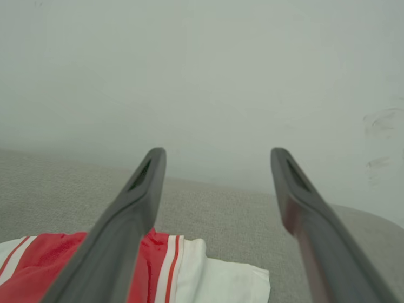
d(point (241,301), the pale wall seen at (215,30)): 45.4 centimeters
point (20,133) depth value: 66.0 centimeters
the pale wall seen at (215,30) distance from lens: 50.4 centimeters
